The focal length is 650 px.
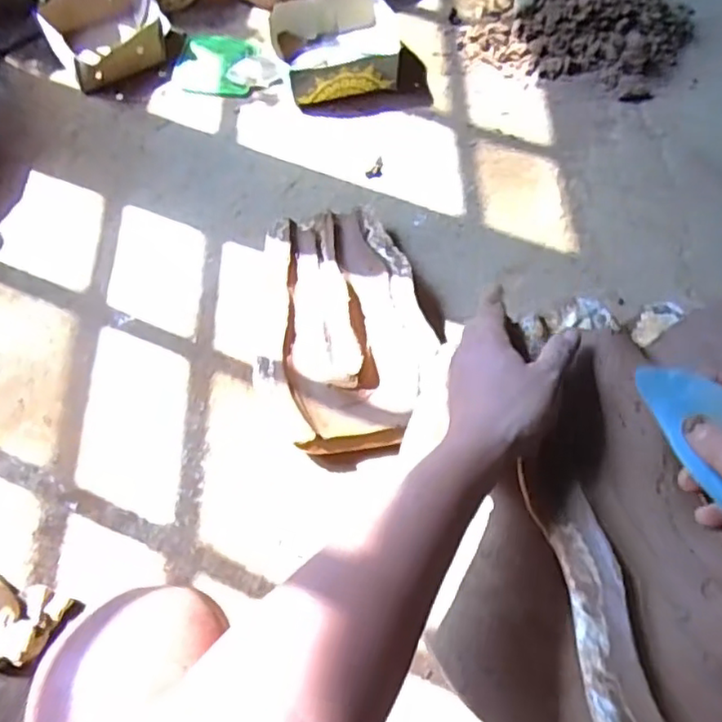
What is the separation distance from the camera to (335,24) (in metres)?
1.113

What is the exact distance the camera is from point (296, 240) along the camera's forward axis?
900 mm

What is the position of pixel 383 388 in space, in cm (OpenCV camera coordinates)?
(2.8, 3.4, 81.3)

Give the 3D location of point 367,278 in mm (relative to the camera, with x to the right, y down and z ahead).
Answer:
(8, -109, 861)

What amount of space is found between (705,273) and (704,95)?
1.165 ft

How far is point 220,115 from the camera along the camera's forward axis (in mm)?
1056

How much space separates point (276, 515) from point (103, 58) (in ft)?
2.639

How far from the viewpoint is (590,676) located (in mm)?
412

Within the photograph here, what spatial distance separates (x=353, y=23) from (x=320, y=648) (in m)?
1.084

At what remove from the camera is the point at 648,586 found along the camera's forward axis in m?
0.451

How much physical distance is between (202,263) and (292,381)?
0.871ft

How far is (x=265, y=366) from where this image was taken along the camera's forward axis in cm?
81.3

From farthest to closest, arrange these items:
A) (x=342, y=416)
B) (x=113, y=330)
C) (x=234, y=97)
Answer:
1. (x=234, y=97)
2. (x=113, y=330)
3. (x=342, y=416)

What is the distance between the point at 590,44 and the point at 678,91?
16.4 centimetres

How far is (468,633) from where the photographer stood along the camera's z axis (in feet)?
1.534

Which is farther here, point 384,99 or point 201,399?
point 384,99

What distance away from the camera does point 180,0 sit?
44.88 inches

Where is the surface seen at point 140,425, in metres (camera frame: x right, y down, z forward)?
(-0.285, 0.084, 0.832)

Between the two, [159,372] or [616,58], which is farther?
[616,58]

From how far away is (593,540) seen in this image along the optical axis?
17.93 inches

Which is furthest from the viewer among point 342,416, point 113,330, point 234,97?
point 234,97

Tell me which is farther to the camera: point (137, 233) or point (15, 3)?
point (15, 3)

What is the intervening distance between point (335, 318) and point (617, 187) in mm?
501
